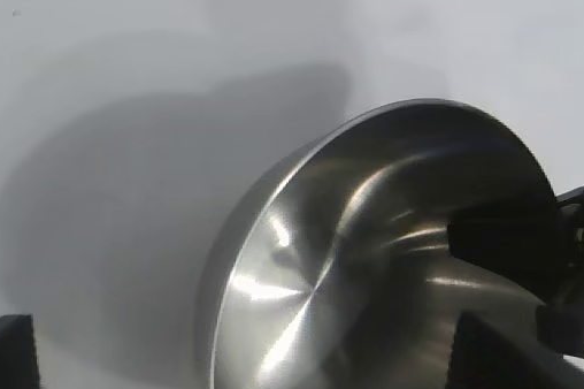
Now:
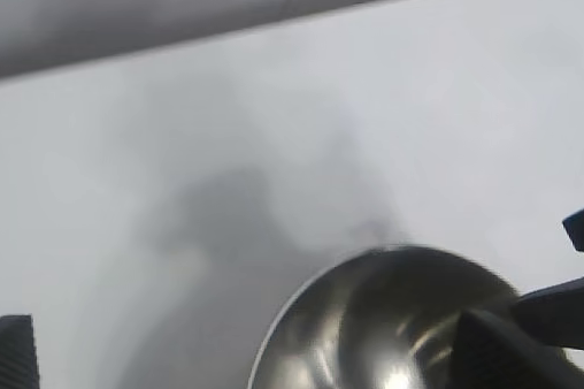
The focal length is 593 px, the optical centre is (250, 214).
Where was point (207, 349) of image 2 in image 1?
[168, 203]
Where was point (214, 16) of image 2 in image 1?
out of view
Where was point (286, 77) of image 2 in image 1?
out of view
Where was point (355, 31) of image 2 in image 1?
out of view
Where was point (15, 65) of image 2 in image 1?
out of view
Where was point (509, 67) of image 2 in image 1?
out of view
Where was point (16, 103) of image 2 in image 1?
out of view
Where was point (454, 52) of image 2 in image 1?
out of view
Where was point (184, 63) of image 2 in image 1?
out of view
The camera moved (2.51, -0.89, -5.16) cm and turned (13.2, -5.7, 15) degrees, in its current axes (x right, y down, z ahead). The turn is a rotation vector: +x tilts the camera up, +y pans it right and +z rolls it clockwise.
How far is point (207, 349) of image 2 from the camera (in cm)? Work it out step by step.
Match in image 1: (168, 203)
Lens distortion: small
With the camera's turn undone = (168, 203) rotated by (-13.2, 5.7, -15) degrees = (244, 354)
Parallax in x = 244 - 207 = 37 px
Pixels from centre = 244 - 250 = -6 px
Depth = (focal length · move right - pixels from centre · move ahead) / parallax = (593 · 2.51 - (-6) · (-5.16)) / 37 = (1488.43 - 30.96) / 37 = 1457.47 / 37 = 39.4 cm
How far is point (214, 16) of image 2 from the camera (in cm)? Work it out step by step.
Match in image 1: out of view, so can't triangulate
Depth ≈ 55.7 cm
